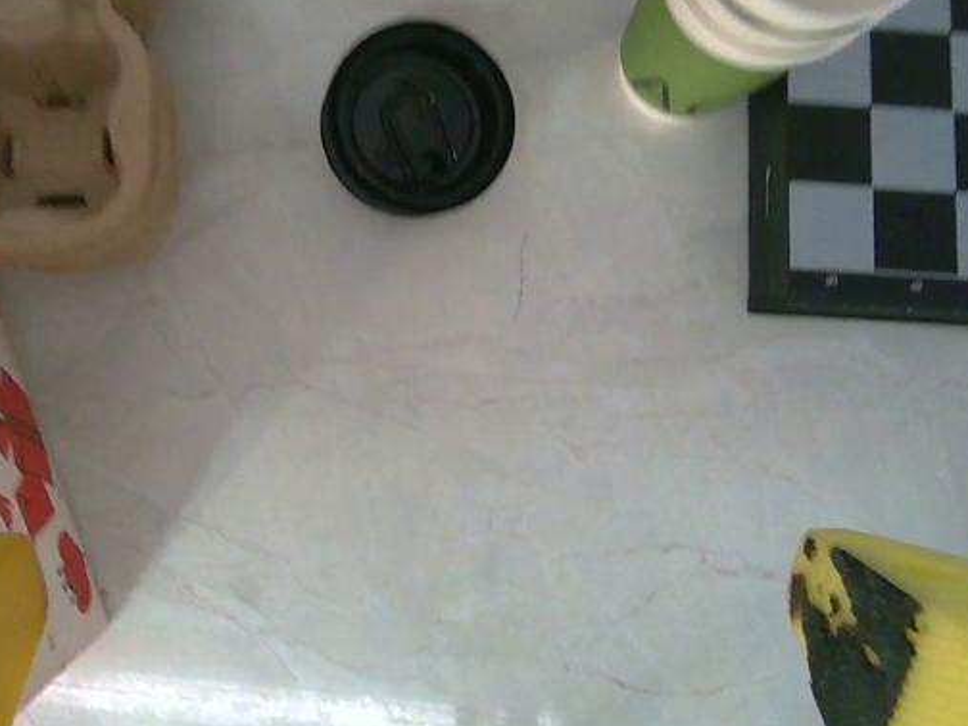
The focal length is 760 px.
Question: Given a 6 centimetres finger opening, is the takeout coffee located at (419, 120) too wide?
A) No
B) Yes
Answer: B) Yes

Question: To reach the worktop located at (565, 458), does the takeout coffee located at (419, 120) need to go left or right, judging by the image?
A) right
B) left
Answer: A) right

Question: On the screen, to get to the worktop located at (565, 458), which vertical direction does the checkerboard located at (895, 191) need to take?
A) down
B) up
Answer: A) down

